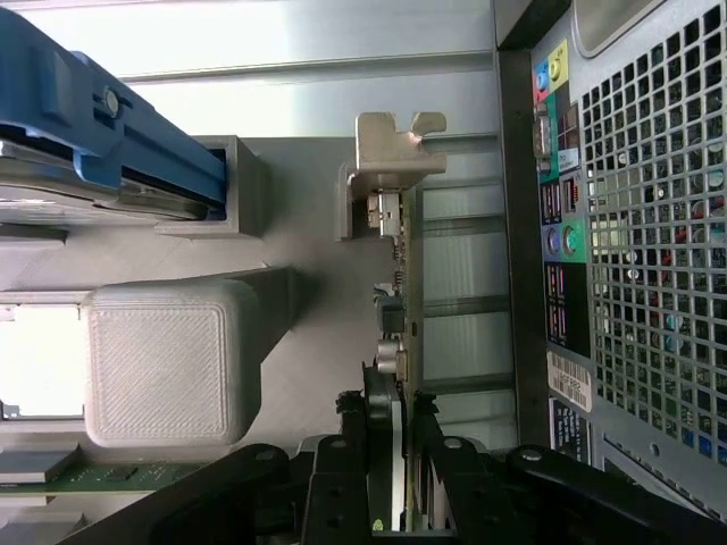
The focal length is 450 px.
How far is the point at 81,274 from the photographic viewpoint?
0.696 feet

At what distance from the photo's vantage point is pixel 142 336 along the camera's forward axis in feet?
0.245

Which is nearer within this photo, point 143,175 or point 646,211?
point 143,175

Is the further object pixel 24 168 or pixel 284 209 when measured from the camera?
pixel 284 209

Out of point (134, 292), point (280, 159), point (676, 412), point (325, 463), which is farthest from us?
point (280, 159)

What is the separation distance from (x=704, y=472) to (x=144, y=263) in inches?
8.84

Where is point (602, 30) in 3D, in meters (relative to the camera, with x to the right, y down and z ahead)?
(0.080, -0.083, 0.148)

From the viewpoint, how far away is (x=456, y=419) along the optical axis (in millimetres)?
227

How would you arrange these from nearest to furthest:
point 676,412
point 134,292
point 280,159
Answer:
point 134,292 → point 676,412 → point 280,159

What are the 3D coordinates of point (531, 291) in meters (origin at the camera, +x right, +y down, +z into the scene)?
(0.078, 0.006, 0.206)

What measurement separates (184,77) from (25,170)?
0.511ft

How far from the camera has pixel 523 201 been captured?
0.663 feet

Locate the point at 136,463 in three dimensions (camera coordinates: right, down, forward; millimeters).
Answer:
(-110, 91, 216)

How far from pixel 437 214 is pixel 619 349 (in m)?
0.102

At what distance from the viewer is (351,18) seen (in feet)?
0.699

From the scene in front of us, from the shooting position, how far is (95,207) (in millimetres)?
123

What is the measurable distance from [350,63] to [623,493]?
0.664ft

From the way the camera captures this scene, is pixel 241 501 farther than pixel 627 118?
No

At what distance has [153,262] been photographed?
213 millimetres

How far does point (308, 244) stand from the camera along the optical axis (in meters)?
0.215

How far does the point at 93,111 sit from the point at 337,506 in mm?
86

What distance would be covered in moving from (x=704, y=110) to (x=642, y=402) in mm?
87

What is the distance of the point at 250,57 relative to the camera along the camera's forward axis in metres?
0.214
